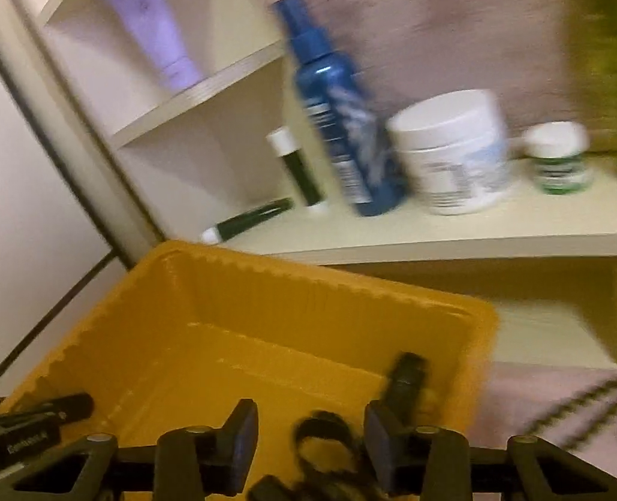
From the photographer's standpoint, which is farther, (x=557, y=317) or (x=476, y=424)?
(x=557, y=317)

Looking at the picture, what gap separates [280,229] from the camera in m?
0.355

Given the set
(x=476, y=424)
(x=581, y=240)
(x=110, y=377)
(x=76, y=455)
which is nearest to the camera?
(x=76, y=455)

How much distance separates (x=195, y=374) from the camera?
0.328 meters

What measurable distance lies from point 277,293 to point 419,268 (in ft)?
0.428

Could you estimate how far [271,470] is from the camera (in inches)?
9.89

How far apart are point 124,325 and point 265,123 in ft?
0.660

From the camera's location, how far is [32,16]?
28.1 cm

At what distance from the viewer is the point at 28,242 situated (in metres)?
0.454

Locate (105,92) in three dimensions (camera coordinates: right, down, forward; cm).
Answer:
(-16.6, -13.4, 33.1)

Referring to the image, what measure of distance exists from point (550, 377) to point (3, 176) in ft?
1.846

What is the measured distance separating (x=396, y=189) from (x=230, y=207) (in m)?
0.188

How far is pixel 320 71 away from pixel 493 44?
10.3cm

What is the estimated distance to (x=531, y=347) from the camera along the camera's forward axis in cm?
26.8

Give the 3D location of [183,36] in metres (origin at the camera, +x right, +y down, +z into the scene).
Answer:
(-0.102, -0.179, 0.335)

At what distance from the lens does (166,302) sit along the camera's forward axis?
35.6 cm

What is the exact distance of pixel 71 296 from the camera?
489 millimetres

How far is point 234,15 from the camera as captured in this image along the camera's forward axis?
12.52 inches

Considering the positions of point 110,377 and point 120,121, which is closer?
point 110,377

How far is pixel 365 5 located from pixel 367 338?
0.213 meters

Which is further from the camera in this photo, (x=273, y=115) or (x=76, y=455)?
(x=273, y=115)

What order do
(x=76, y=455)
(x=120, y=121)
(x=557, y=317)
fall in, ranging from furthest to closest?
1. (x=120, y=121)
2. (x=557, y=317)
3. (x=76, y=455)

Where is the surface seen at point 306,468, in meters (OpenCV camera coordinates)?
(-0.001, 0.115, 0.220)
